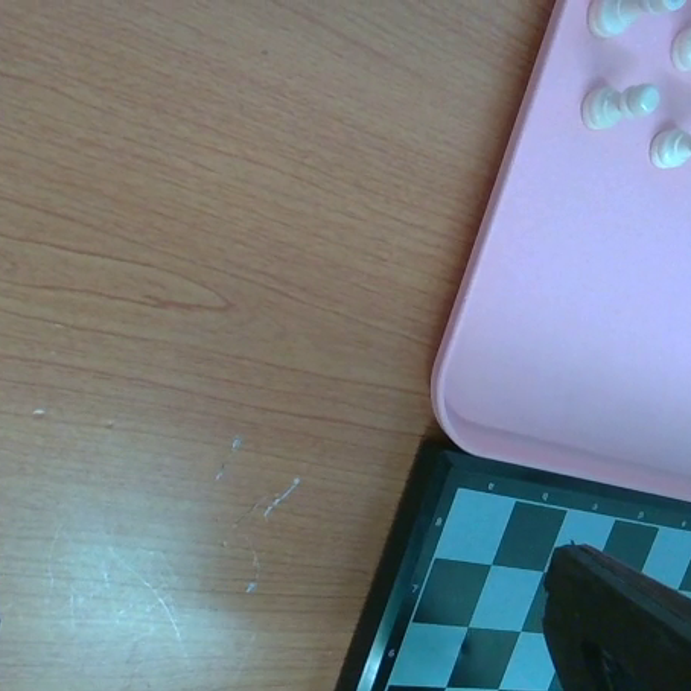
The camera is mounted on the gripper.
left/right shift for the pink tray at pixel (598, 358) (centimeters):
right: 15.3
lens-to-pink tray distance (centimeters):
27.6
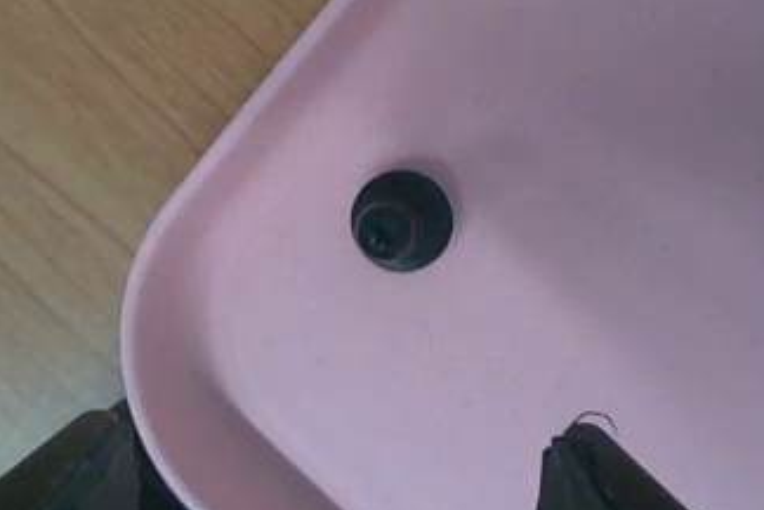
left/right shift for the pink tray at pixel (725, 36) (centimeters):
right: 5.5
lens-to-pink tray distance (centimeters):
13.4
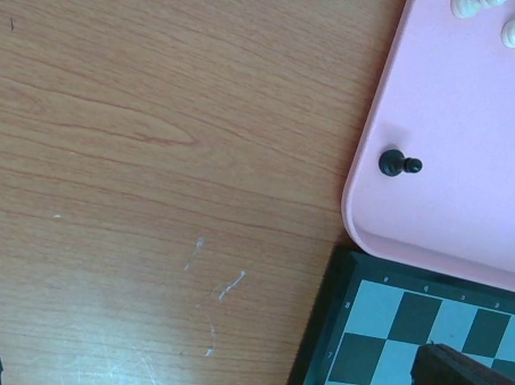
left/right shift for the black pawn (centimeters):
right: 10.6
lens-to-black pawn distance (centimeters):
25.2
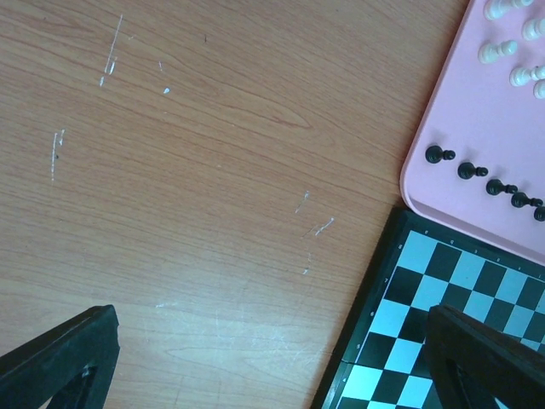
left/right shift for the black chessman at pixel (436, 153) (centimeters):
right: 14.2
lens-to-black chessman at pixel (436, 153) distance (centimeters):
28.5
